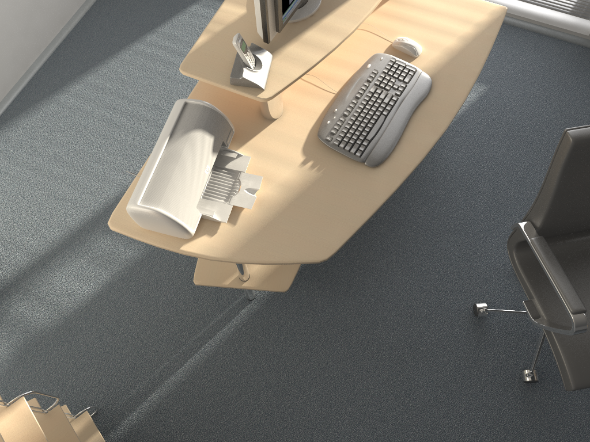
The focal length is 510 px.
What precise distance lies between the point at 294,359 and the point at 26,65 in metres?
2.18

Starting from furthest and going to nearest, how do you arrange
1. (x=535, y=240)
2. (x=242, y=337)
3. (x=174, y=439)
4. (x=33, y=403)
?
(x=242, y=337) > (x=174, y=439) > (x=33, y=403) > (x=535, y=240)

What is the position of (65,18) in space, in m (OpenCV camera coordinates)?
(-1.34, -1.18, 2.98)

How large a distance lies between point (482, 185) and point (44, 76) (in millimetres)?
2444

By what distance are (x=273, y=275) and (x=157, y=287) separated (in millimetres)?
618

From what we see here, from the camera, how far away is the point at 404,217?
246cm

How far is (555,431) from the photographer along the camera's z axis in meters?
2.05

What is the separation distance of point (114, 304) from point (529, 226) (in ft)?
5.70

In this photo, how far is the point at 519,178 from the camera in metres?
2.55

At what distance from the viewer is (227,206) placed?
1667 mm

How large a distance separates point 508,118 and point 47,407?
8.50 feet

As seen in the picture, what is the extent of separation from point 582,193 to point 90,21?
9.17 ft

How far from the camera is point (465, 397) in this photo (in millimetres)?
2112

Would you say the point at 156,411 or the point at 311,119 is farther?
the point at 156,411

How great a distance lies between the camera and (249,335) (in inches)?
88.0

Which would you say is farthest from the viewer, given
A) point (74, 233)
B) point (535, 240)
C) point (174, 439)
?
point (74, 233)

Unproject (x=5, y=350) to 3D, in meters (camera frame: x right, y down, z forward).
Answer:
(-1.26, 0.57, 2.22)

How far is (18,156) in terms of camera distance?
2647 millimetres

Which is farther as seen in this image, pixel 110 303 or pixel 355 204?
pixel 110 303

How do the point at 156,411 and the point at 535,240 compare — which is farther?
the point at 156,411

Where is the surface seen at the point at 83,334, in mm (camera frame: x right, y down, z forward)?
(-929, 501, 2249)

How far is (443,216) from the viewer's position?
247 cm

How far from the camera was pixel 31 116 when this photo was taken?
275 centimetres
